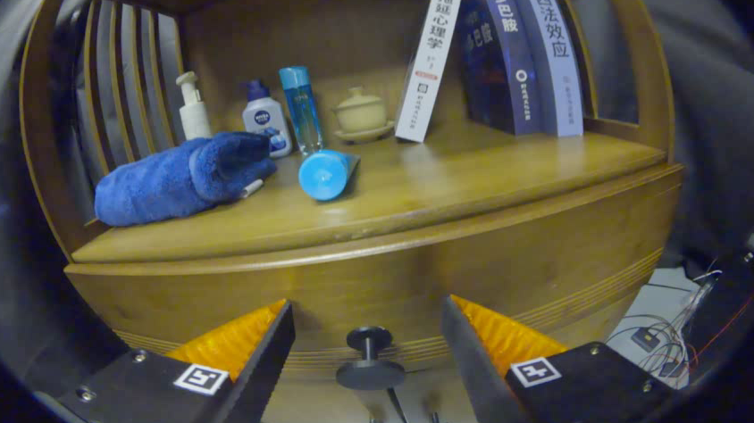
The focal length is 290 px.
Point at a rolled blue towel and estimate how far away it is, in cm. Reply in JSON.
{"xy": [181, 178], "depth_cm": 19.5}
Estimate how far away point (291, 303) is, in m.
0.143
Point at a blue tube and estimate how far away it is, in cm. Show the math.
Pixel: (329, 174)
Opposite edges: (300, 169), (351, 182)
Span in pixels = √((351 - 300)² + (182 - 169)²) = 53 px
Actual span ≈ 3.3 cm
Distance from the camera = focal length · actual span / span in pixels = 290 · 3.3 / 53 = 18.1 cm
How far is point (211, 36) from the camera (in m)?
0.399
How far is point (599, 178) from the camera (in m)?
0.149
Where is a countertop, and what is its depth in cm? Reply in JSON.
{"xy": [469, 184], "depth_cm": 17.6}
